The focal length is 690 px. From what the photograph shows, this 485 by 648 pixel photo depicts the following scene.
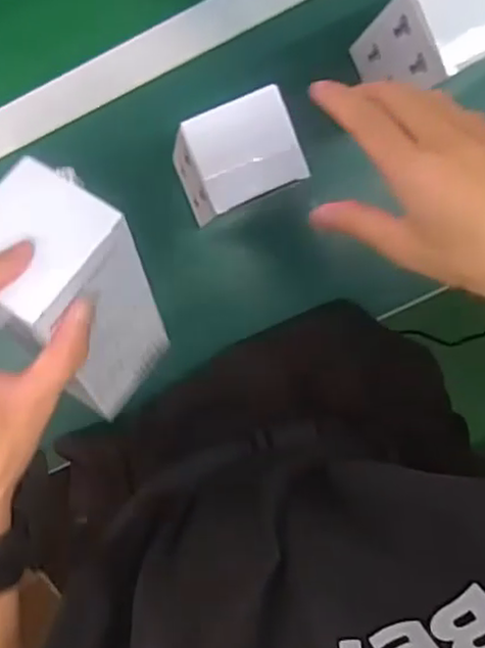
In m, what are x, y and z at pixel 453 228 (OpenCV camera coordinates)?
(0.101, -0.046, 0.358)

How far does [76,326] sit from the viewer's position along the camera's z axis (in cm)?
33.7

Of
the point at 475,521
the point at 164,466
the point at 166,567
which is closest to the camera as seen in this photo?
the point at 475,521

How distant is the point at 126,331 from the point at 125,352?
20 mm

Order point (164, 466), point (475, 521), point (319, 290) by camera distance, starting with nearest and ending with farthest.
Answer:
point (475, 521) → point (164, 466) → point (319, 290)

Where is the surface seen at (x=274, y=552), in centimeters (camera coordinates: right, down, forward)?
(1.4, 11.5, 34.6)

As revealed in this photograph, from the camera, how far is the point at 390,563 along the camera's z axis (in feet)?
1.045

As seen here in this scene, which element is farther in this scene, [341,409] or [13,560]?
[341,409]

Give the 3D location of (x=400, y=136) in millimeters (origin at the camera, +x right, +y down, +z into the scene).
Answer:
(79, -96, 372)

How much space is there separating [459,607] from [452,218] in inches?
7.07

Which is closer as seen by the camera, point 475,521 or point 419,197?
point 475,521

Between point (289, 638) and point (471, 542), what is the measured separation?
88 millimetres

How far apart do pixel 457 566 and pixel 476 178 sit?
0.179 metres

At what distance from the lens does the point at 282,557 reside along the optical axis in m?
0.343

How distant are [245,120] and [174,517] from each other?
0.912 feet

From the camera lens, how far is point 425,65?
530 mm

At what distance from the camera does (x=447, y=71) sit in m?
0.507

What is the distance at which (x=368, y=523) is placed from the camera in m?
0.344

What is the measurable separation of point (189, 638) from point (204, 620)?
1.2 centimetres

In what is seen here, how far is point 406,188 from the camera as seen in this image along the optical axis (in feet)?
1.195

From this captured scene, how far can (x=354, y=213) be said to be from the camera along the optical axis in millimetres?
396

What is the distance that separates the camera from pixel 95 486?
0.542 meters

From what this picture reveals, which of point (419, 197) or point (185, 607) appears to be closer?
point (185, 607)
